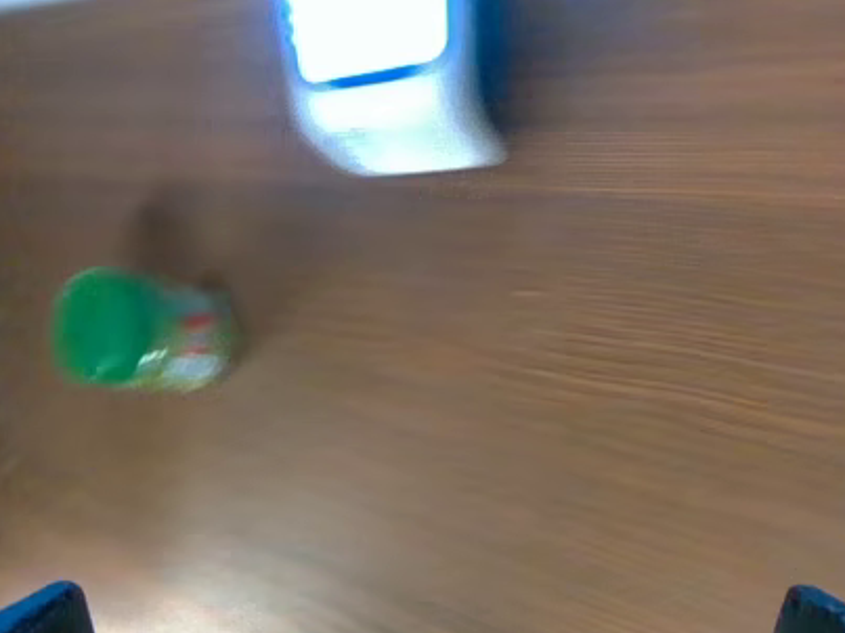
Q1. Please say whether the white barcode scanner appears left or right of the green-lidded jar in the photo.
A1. Right.

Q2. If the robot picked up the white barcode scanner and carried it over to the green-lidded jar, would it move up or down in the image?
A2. Down.

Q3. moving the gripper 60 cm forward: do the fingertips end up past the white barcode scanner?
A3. Yes.

